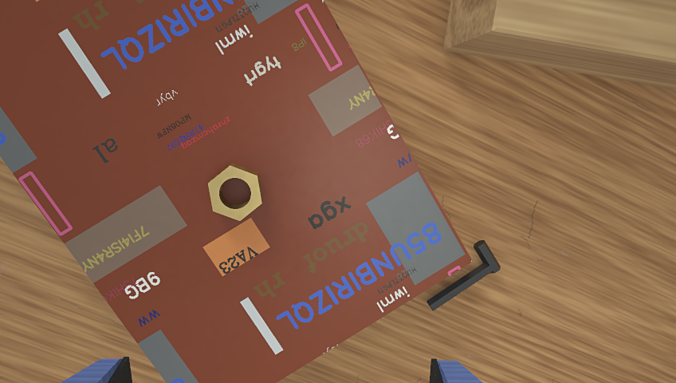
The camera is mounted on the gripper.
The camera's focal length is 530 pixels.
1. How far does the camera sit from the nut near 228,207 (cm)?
It's roughly 20.8cm from the lens.
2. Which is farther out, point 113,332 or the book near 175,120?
Point 113,332, I'd say.
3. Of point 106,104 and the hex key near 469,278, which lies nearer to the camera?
Point 106,104 is closer.
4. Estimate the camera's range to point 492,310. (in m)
Somewhere near 0.267m.
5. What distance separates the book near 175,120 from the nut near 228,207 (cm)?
Around 4.1cm.
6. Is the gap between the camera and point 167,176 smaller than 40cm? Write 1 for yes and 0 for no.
1
